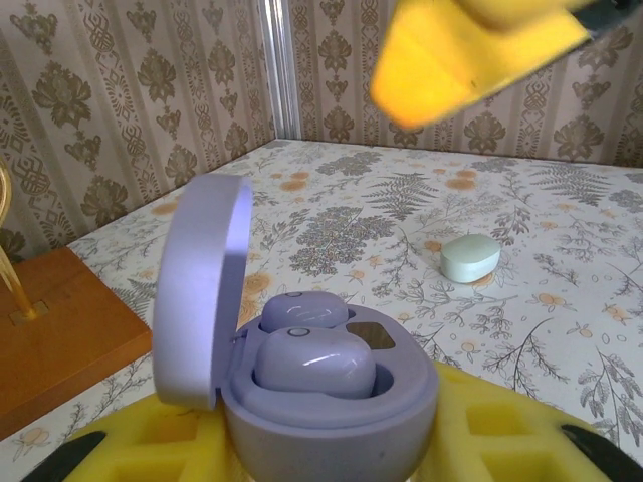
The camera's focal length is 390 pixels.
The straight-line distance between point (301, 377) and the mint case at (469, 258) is 31 cm.
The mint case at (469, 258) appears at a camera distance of 34 cm.
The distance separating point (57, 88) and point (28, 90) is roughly 3 cm.
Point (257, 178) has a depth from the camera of 62 cm.
